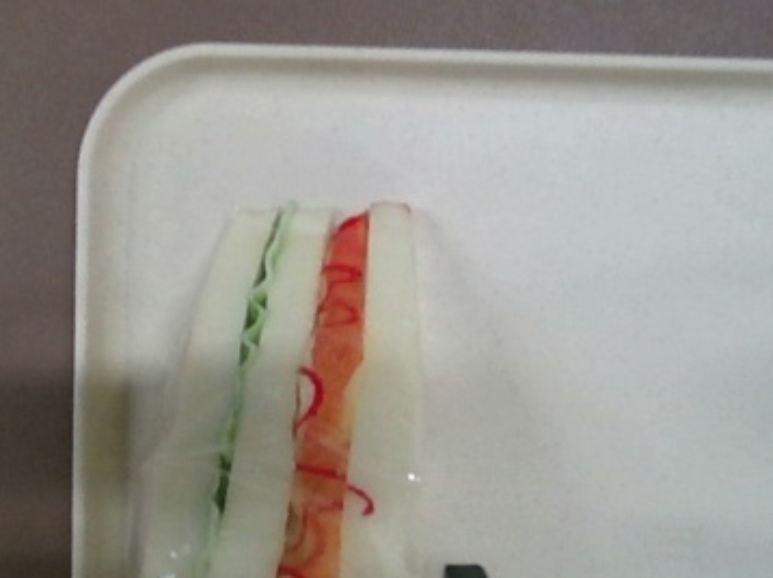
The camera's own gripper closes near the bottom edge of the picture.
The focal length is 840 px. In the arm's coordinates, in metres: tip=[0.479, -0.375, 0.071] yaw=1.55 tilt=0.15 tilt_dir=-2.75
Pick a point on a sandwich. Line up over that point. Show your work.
Sandwich: at (281, 529)
Going straight down, the gripper lands at: (256, 569)
Gap right in the image ≈ 0.006 m
Gap up in the image ≈ 0.009 m
Image right, in the arm's axes = (cos(yaw), sin(yaw)) = (cos(1.55), sin(1.55)) = (0.021, 1.000)
Image up, in the arm's axes = (-sin(yaw), cos(yaw)) = (-1.000, 0.021)
Move = gap right · image right + gap up · image up = 0.006 · (0.021, 1.000) + 0.009 · (-1.000, 0.021) = (-0.009, 0.006) m
New position = tip + move = (0.479, -0.375) + (-0.009, 0.006) = (0.470, -0.369) m
Distance to move = √((-0.009)² + 0.006²) = 0.011 m
Lined up to begin with (within 0.02 m)? 0.011 < 0.02, so yes
